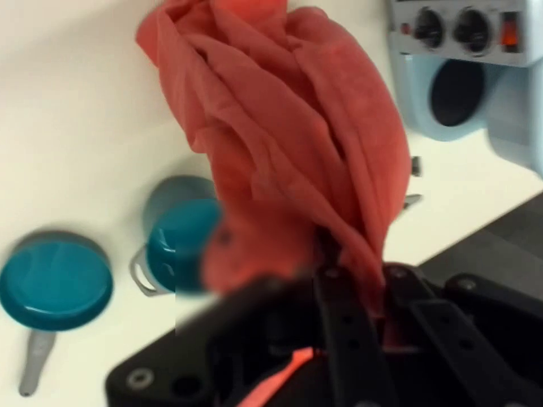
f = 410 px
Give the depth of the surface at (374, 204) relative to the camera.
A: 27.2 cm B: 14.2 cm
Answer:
B: 14.2 cm
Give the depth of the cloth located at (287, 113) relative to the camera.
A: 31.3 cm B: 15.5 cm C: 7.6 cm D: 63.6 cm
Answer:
B: 15.5 cm
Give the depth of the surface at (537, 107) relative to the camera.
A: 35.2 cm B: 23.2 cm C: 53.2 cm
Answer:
A: 35.2 cm
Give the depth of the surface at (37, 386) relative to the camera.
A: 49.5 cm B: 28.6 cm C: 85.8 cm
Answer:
A: 49.5 cm
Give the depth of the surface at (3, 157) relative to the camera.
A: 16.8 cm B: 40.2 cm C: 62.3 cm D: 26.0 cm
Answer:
B: 40.2 cm
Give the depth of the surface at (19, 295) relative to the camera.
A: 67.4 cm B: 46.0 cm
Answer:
B: 46.0 cm
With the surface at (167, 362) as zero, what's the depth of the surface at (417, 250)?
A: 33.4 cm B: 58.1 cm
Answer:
B: 58.1 cm
